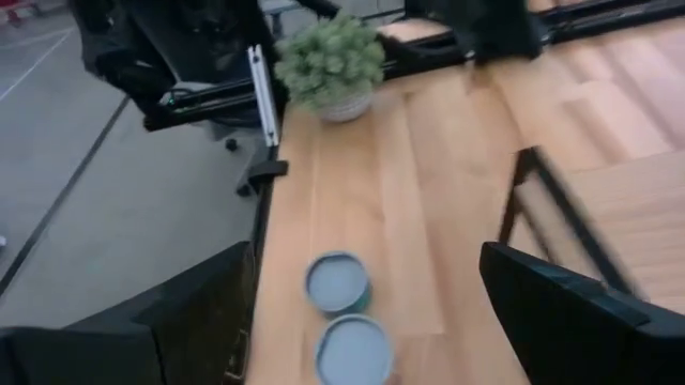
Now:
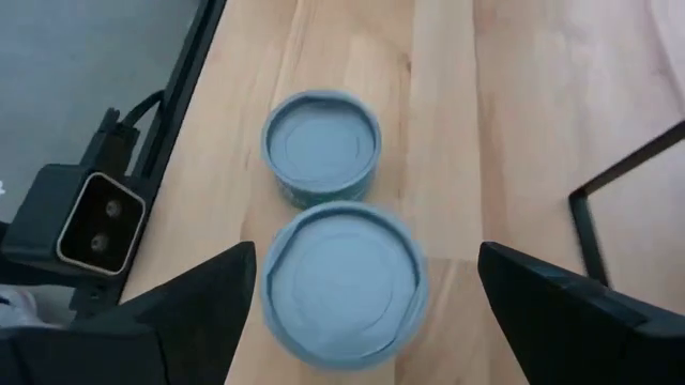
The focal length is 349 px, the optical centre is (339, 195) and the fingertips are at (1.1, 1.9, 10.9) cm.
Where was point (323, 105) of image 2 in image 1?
[333, 259]
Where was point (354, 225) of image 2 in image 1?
[356, 327]
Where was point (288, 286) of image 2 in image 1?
[327, 367]
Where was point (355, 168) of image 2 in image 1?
[356, 292]
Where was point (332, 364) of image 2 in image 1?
out of view
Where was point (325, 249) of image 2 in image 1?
[342, 344]
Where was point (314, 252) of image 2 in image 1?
[336, 347]
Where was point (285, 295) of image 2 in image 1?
[326, 372]
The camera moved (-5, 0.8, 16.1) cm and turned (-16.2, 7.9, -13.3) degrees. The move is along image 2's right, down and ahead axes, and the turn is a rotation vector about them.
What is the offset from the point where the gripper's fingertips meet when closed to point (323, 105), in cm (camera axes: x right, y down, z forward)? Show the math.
Match in image 1: (333, 259)
Lens distortion: small
Without the rotation = (333, 259) rotated by (16.2, -7.9, 13.3) degrees = (282, 152)
Parallax in y = 152 - 105 = 47 px
Pixels from centre = 152 - 195 = -43 px
Depth = (focal length * move down - pixels from centre * move ahead) / parallax = (349 * 0.8 - (-43) * 16.1) / 47 = (279.2 - (-692.3)) / 47 = 971.5 / 47 = 20.7 cm
Right of the camera = (x - centre x) * depth / focal length = (323 - 339) * 20.7 / 349 = -0.9 cm
Down from the camera = (y - centre y) * depth / focal length = (105 - 195) * 20.7 / 349 = -5.3 cm
From the fingertips = (right, down, depth) - fingertips = (-0.9, -5.3, 20.7) - (1.1, 1.9, 10.9) = (-2.0, -7.2, 9.8) cm
If I closed now, would that point be between the fingertips? no
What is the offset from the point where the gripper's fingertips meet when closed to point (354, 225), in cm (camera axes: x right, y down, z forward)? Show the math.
Match in image 1: (356, 327)
Lens distortion: small
Without the rotation = (356, 327) rotated by (16.2, -7.9, 13.3) degrees = (290, 219)
Parallax in x = 290 - 354 = -64 px
Pixels from centre = 290 - 339 = -49 px
Depth = (focal length * move right - pixels from centre * move ahead) / parallax = (349 * (-5) - (-49) * 16.1) / (-64) = (-1745 - (-788.9)) / (-64) = -956.1 / (-64) = 14.9 cm
Right of the camera = (x - centre x) * depth / focal length = (354 - 339) * 14.9 / 349 = 0.6 cm
Down from the camera = (y - centre y) * depth / focal length = (225 - 195) * 14.9 / 349 = 1.3 cm
From the fingertips = (right, down, depth) - fingertips = (0.6, 1.3, 14.9) - (1.1, 1.9, 10.9) = (-0.5, -0.6, 4.0) cm
If I closed now, would that point be between the fingertips? no
